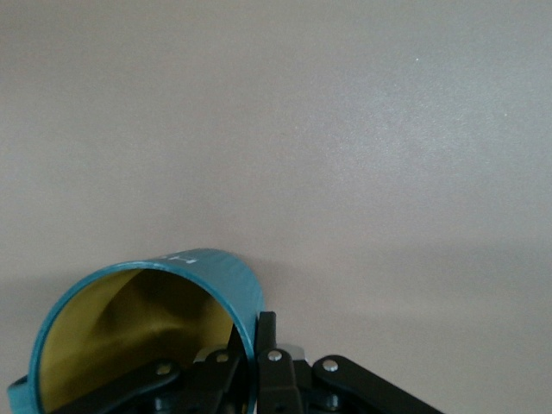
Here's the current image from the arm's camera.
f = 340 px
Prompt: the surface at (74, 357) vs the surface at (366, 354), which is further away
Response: The surface at (366, 354)

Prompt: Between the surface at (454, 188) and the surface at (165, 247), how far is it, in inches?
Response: 8 inches

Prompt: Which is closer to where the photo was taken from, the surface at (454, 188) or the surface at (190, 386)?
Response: The surface at (190, 386)

